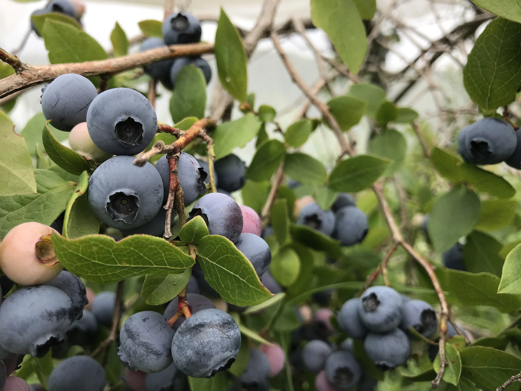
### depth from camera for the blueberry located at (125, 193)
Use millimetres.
About 120 millimetres

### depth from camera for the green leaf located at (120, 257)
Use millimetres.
About 115 millimetres

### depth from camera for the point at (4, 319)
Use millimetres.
About 121 millimetres

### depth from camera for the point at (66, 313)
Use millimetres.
About 128 millimetres

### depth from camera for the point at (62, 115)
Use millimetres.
About 142 millimetres

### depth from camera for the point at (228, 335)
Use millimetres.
About 130 millimetres

